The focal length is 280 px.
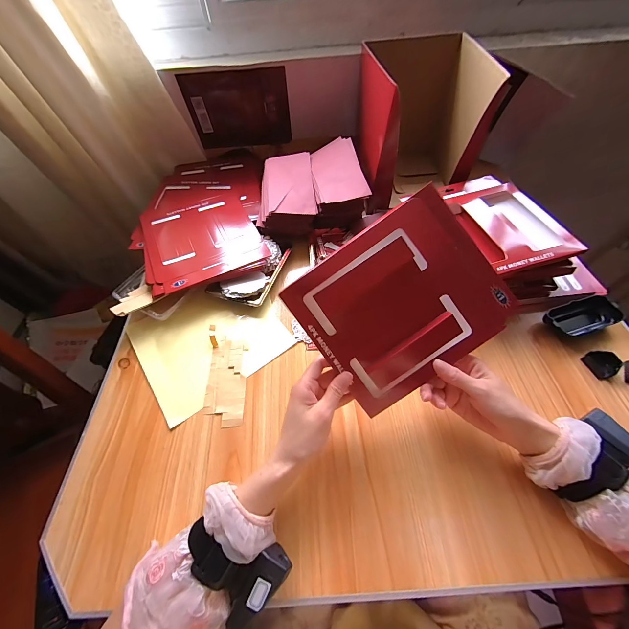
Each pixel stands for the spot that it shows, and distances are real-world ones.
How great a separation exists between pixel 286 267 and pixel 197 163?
437 mm

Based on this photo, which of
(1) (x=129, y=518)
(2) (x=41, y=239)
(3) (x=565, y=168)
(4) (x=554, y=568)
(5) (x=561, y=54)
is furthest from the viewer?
(3) (x=565, y=168)

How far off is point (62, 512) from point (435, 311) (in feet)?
1.718

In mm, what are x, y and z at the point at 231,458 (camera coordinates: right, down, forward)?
(-111, 192, 369)

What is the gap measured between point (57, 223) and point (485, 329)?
1.131 m

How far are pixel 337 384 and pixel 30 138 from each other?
0.816 meters

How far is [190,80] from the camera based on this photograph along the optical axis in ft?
1.991

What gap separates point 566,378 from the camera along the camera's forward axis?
0.406 meters

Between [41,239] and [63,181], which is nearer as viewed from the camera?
[63,181]

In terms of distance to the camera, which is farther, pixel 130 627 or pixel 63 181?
pixel 63 181

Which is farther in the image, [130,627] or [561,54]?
[561,54]

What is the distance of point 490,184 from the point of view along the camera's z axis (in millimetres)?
540

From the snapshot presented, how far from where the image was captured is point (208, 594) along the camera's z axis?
0.258 meters

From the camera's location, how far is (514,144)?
2.266 ft

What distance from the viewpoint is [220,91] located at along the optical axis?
625 millimetres

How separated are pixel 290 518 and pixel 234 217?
53.6 centimetres

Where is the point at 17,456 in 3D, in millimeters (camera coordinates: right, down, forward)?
(-692, 330, 646)

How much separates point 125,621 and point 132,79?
2.737 ft

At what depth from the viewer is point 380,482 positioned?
13.64 inches

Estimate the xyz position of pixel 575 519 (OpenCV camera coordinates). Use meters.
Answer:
(0.279, 0.219, 0.296)

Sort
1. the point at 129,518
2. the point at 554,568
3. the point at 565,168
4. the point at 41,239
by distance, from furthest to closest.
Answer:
the point at 565,168
the point at 41,239
the point at 129,518
the point at 554,568

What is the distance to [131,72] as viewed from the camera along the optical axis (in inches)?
21.75

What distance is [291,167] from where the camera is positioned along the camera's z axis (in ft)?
1.963
